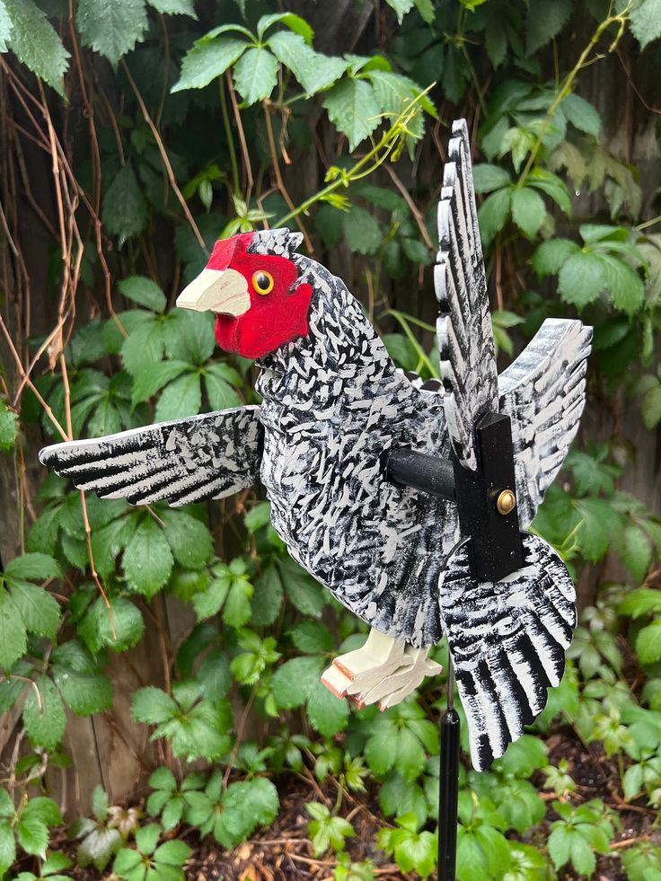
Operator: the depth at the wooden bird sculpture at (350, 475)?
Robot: That's 0.762 m.
